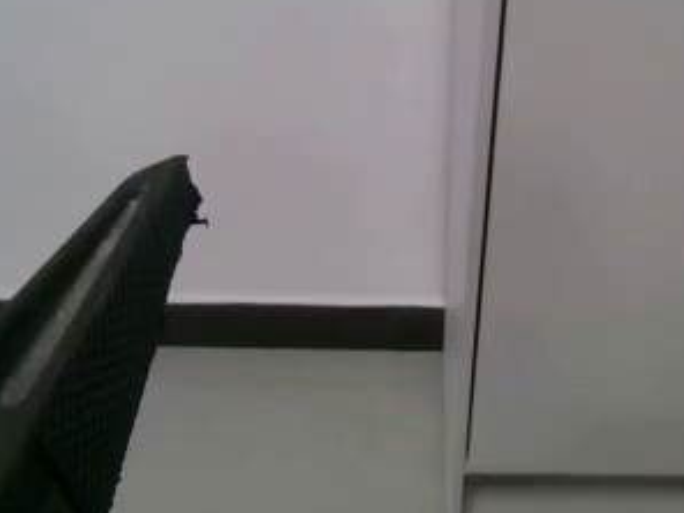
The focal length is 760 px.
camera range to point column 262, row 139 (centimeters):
64.0
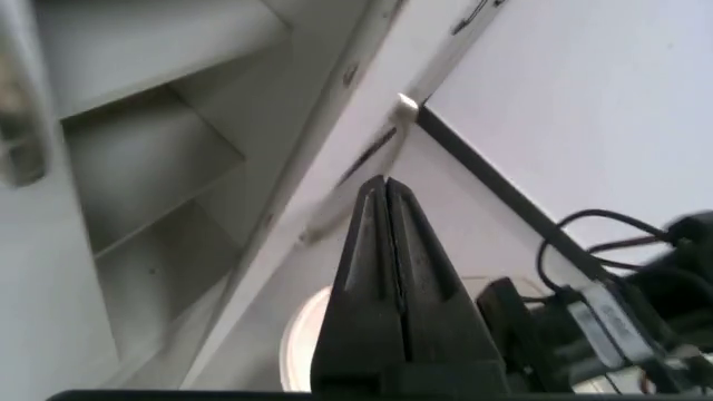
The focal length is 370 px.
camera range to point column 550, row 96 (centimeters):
104.9
